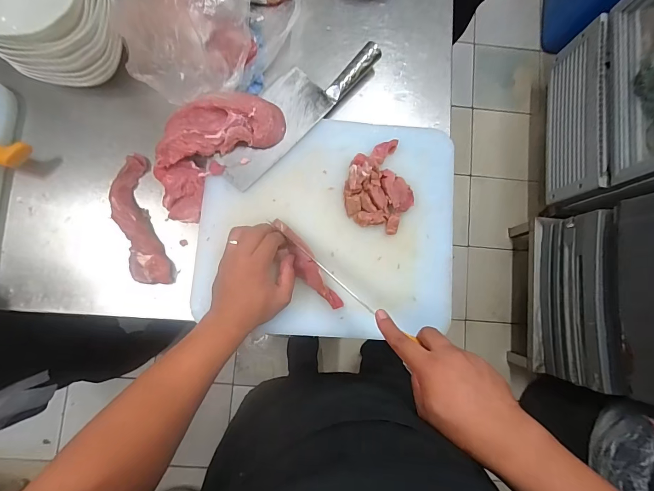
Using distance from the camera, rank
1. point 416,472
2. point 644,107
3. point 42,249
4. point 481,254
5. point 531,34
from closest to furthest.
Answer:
point 416,472
point 42,249
point 644,107
point 481,254
point 531,34

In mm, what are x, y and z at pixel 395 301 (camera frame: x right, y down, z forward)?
(106, 86, 542)

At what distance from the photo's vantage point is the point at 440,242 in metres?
0.554

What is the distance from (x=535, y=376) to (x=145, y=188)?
1458 mm

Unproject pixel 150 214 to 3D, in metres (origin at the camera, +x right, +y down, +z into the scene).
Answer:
(-0.278, -0.049, 0.562)

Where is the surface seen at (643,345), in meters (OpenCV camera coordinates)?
(0.826, 0.263, 0.910)

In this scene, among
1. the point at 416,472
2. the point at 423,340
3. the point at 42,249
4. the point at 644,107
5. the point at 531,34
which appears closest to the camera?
the point at 416,472

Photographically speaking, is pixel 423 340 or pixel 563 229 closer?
pixel 423 340

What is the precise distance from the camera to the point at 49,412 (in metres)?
0.806

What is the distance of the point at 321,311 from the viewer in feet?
1.739

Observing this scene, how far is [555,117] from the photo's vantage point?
1311 millimetres

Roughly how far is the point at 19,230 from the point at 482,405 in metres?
0.681

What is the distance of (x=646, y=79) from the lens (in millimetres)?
1035

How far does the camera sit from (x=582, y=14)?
133.6cm

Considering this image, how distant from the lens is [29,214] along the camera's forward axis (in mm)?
551

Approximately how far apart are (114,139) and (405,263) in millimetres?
510

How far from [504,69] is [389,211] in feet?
4.729

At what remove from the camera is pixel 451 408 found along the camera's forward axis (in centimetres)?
33.8

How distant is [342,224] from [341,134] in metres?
0.145

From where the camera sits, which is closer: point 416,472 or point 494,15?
point 416,472

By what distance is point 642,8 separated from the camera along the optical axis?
3.480 feet

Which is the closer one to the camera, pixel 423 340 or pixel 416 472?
pixel 416 472

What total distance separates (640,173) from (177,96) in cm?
118.1
